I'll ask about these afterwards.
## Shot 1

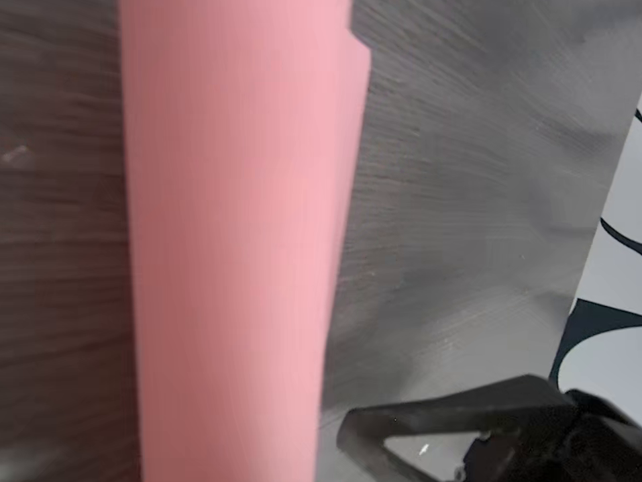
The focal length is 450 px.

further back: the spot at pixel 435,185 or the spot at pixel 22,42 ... the spot at pixel 435,185
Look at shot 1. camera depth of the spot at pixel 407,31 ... 15.6cm
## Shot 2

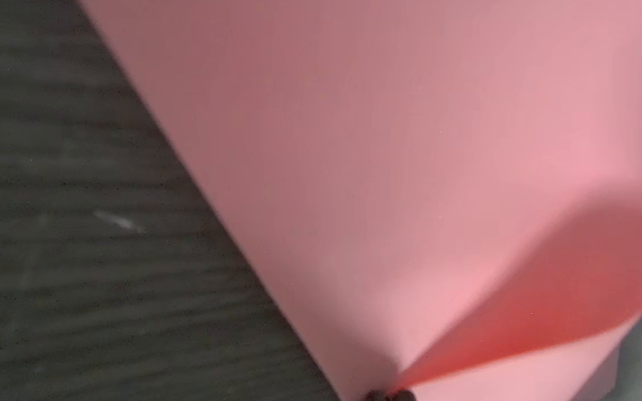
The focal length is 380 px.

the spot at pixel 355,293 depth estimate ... 7.8cm
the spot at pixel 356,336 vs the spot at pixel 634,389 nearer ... the spot at pixel 356,336
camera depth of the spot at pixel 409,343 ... 8.9cm
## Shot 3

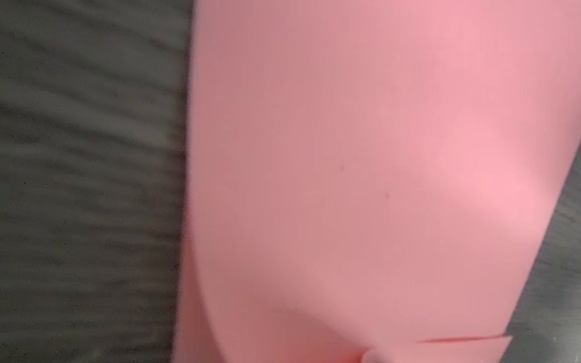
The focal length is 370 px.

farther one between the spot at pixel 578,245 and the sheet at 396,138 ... the spot at pixel 578,245
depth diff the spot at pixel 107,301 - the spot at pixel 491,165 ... -2.4cm
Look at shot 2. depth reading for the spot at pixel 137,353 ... 6.9cm
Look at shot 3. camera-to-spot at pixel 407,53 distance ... 6.1cm
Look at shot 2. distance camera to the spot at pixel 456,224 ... 7.8cm
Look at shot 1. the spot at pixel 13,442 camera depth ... 7.3cm
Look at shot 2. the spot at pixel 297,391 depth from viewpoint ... 8.5cm
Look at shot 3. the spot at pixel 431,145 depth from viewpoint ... 6.8cm
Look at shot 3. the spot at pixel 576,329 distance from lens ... 14.8cm
